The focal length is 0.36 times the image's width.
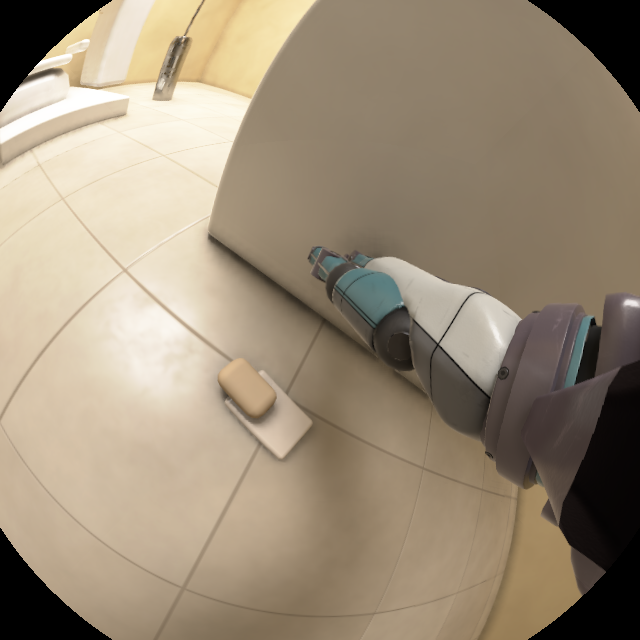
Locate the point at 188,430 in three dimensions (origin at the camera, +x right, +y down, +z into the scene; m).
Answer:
(-0.148, 0.124, 0.209)

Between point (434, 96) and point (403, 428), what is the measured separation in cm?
47.6

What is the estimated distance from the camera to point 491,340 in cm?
5.8

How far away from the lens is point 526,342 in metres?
0.048

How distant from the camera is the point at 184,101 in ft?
2.284

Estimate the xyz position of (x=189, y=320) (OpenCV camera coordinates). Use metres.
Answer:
(-0.174, 0.001, 0.273)

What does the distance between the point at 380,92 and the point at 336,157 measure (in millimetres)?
92

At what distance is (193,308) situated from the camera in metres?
0.284

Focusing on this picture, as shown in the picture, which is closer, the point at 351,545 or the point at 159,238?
the point at 351,545

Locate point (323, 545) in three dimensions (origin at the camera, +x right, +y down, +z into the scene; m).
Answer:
(0.005, 0.295, 0.198)

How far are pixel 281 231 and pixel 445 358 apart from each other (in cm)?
28.5

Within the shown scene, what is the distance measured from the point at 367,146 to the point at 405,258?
0.141 m

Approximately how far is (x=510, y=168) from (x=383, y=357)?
0.798 feet

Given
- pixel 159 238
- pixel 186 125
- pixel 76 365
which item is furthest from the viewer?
pixel 186 125

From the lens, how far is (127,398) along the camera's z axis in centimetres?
18.5

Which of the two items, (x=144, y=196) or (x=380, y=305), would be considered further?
(x=144, y=196)

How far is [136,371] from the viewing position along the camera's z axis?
205mm

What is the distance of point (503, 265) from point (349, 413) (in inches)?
11.71

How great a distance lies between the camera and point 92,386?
16.3cm

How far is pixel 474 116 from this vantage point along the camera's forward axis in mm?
123

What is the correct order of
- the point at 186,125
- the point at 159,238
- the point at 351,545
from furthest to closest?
the point at 186,125, the point at 159,238, the point at 351,545

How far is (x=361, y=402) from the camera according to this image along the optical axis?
349mm
